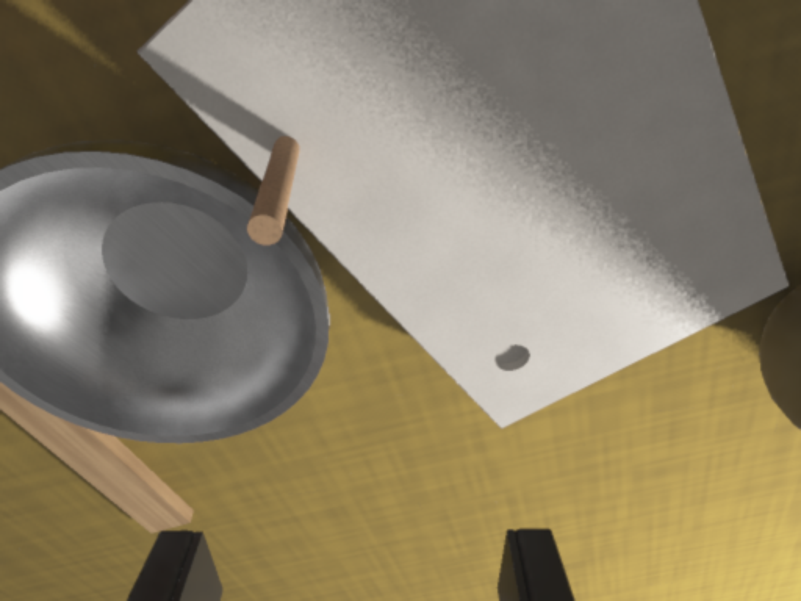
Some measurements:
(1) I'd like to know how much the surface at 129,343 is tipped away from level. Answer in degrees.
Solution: 35
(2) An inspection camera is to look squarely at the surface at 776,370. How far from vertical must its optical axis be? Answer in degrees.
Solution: 86
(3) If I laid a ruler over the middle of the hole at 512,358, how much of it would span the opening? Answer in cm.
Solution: 1
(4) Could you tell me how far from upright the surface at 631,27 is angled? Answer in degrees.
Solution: 90
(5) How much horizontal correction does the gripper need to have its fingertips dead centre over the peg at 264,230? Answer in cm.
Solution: 7
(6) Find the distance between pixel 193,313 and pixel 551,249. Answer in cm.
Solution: 12
